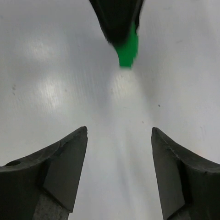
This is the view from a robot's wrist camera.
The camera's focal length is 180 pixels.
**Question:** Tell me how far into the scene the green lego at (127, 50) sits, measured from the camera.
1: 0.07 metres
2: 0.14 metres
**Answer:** 2

